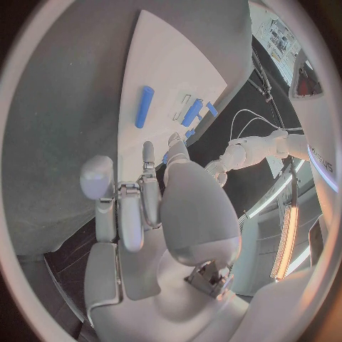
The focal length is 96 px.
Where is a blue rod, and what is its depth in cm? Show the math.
Position in the image: (145, 107)
Endpoints: (138, 127), (149, 87)
Apparent size = sqrt((149 - 138)^2 + (127 - 87)^2) = 41 px
True size ≈ 4.8 cm
Distance = focal length * true size / apparent size = 96 * 4.8 / 41 = 11.2 cm
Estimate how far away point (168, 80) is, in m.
0.116
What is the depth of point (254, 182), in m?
0.825
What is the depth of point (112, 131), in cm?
12.2
